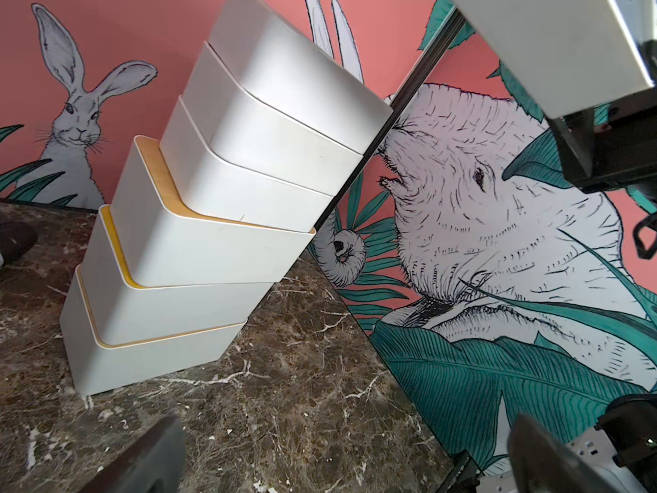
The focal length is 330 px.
What's the distance from my viewpoint to the spot at x=249, y=422? Answer in cm. Roughly is fine. Answer: 53 centimeters.
Give me the range from the camera to the spot at x=641, y=294. Answer in cm. Roughly is fine. Answer: 60 centimeters.
what depth is the spot at x=169, y=38 at
Answer in cm. Roughly is fine. Answer: 57 centimeters.
Checking: how far is the spot at x=376, y=150 from my camera right now? Answer in cm. Roughly is fine. Answer: 100 centimeters.
